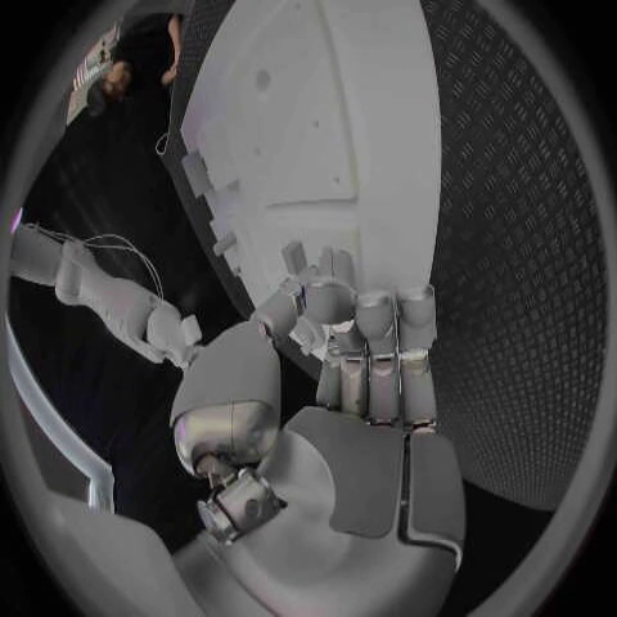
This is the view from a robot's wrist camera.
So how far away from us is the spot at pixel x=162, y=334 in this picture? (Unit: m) Somewhere near 0.297 metres.
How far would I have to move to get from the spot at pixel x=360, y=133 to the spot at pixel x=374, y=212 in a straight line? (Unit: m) They're about 0.041 metres apart.
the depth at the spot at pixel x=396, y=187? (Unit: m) About 0.085 metres from the camera.
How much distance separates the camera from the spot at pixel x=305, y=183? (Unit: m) Its depth is about 0.115 metres.
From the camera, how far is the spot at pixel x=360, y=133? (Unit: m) Approximately 0.079 metres.
